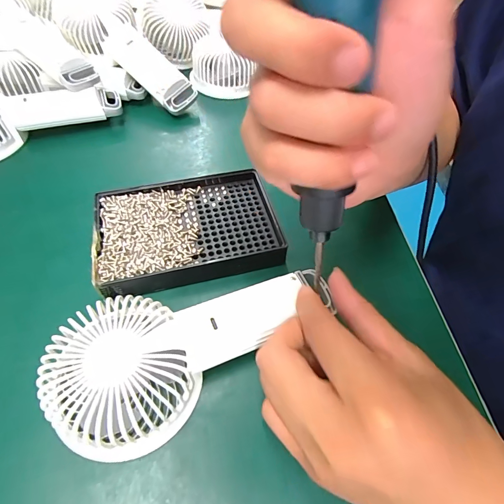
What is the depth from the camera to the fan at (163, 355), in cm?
20.9
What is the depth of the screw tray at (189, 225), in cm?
26.5
